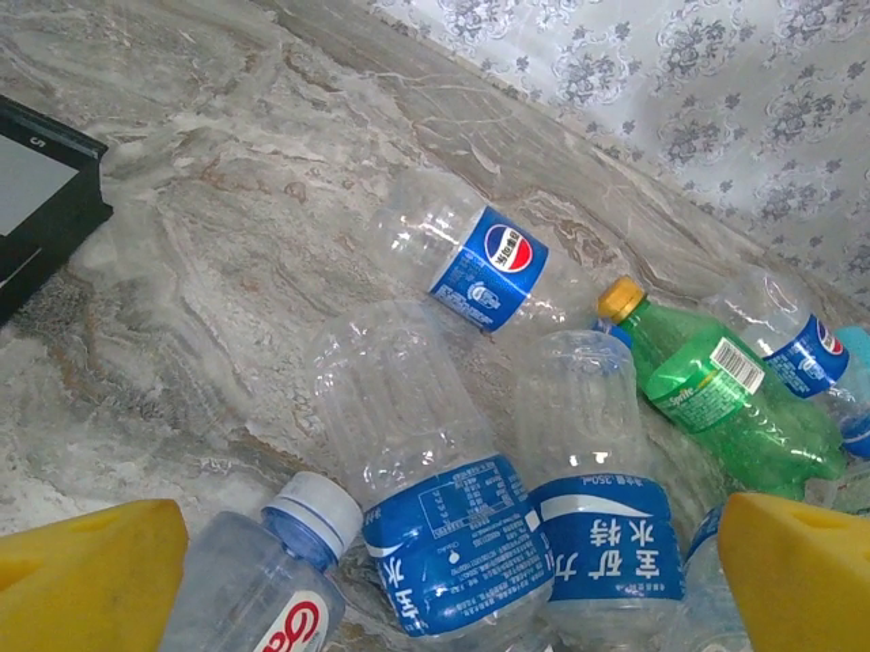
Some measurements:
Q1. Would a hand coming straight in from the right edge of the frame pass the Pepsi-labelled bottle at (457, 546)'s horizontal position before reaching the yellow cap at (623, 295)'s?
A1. No.

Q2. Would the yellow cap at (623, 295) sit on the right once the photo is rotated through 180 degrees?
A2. No.

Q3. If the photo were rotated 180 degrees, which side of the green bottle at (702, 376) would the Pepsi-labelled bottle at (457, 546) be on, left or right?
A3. Right.

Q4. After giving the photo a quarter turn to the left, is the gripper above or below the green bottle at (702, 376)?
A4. Below.

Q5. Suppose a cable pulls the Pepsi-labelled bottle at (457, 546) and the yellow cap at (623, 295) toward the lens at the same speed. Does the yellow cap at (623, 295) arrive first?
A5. No.

